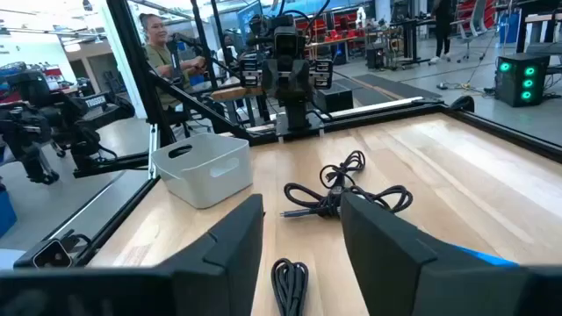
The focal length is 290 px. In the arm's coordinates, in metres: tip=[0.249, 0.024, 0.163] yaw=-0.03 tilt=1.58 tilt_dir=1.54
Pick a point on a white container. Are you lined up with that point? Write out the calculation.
White container: at (205, 174)
Spot straight below the gripper: below the picture
Offset right in the picture ≈ -0.160 m
Offset up in the picture ≈ 0.340 m
Picture right, in the arm's axes = (cos(yaw), sin(yaw)) = (cos(-0.03), sin(-0.03)) = (1.000, -0.030)
Picture up, in the arm's axes = (-sin(yaw), cos(yaw)) = (0.030, 1.000)
Move = offset right * picture right + offset up * picture up = -0.160 * (1.000, -0.030) + 0.340 * (0.030, 1.000) = (-0.150, 0.345) m
Target = tip + move = (0.249, 0.024) + (-0.150, 0.345) = (0.099, 0.369) m
Length of the move = sqrt((-0.150)^2 + 0.345^2) = 0.376 m
Lined up (within 0.02 m)? 0.376 >= 0.02, so no
